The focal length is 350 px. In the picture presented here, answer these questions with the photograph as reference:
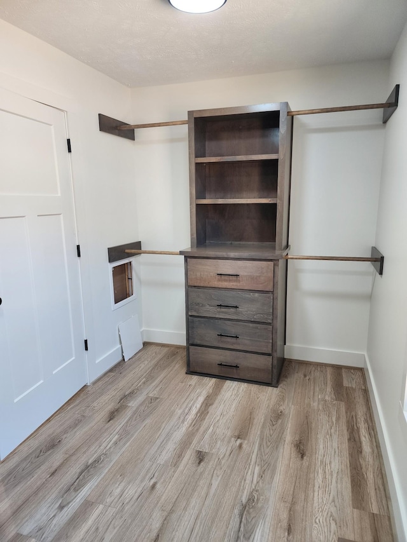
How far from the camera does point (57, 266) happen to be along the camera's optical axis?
229cm

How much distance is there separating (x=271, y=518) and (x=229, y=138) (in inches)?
100

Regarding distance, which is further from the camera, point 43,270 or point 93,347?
point 93,347

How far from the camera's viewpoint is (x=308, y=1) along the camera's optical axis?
167 cm

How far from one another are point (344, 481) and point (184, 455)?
824 millimetres

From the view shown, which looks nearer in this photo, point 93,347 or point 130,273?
point 93,347

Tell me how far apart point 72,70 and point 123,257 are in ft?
4.61

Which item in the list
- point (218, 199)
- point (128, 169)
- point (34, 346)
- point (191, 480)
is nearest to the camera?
point (191, 480)

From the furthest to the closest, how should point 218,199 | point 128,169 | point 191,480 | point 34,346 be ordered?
point 128,169
point 218,199
point 34,346
point 191,480

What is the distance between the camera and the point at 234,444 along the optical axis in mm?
1994

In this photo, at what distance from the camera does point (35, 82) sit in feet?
6.74

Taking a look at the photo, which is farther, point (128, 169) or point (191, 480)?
point (128, 169)

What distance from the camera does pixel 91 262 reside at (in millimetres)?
2611

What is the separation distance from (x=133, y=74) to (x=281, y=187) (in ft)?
4.78

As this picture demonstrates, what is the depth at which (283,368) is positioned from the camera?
9.48ft

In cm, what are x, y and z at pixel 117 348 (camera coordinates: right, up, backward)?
(-75, -67, -302)

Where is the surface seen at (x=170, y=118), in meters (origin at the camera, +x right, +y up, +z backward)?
(-0.29, 1.32, -3.01)

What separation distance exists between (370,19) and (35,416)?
2.96m

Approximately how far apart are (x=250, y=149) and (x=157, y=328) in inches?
73.3

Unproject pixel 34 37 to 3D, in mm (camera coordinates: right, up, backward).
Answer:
(-981, 1360, -2018)

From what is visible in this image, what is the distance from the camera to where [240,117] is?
106 inches

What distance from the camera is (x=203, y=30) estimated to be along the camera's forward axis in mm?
1961

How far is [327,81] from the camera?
2576mm
